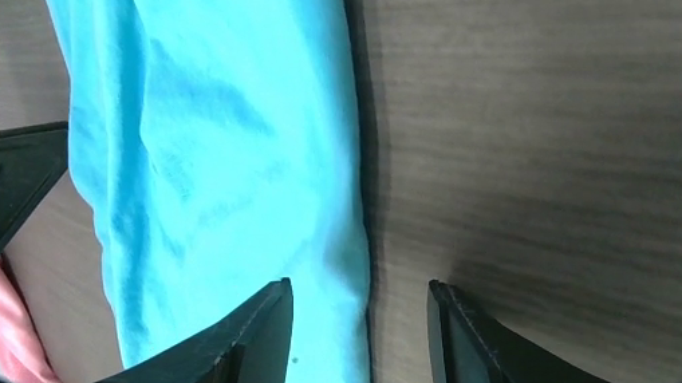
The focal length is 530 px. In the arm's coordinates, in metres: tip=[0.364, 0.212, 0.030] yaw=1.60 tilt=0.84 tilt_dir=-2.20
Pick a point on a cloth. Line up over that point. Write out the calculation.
Cloth: at (200, 18)
Going straight down, the gripper lands at: (401, 271)
Error right in the picture: about -0.074 m
Error up in the picture: about 0.072 m
Picture right, in the arm's axes = (cos(yaw), sin(yaw)) = (cos(1.60), sin(1.60)) = (-0.029, 1.000)
Picture up, in the arm's axes = (-sin(yaw), cos(yaw)) = (-1.000, -0.029)
Move = error right * picture right + error up * picture up = -0.074 * (-0.029, 1.000) + 0.072 * (-1.000, -0.029) = (-0.070, -0.076) m
Target = tip + move = (0.364, 0.212) + (-0.070, -0.076) = (0.294, 0.136) m
Distance to move = sqrt((-0.070)^2 + (-0.076)^2) = 0.103 m
Lined up already (within 0.02 m)? 0.103 >= 0.02, so no
